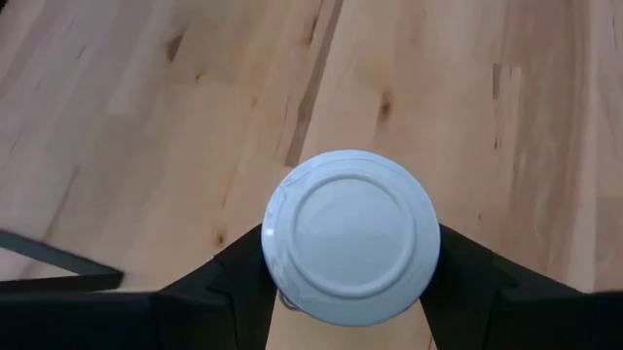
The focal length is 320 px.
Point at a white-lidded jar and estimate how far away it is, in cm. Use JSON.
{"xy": [348, 233], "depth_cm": 7.7}
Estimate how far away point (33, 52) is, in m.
0.300
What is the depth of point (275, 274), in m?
0.077
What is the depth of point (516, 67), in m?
0.212
